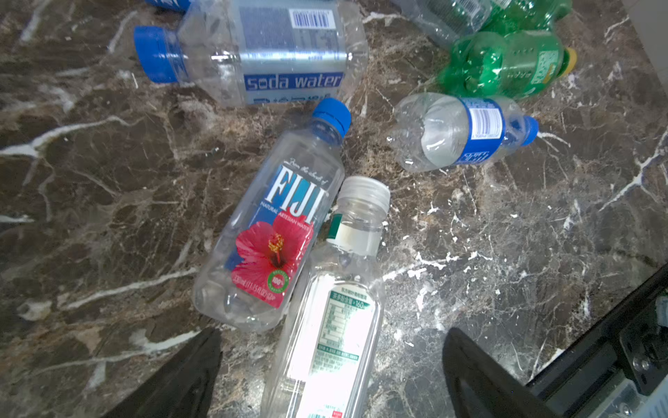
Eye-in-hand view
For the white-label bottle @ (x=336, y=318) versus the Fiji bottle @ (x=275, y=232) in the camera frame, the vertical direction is down.
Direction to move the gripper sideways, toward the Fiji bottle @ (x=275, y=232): left.
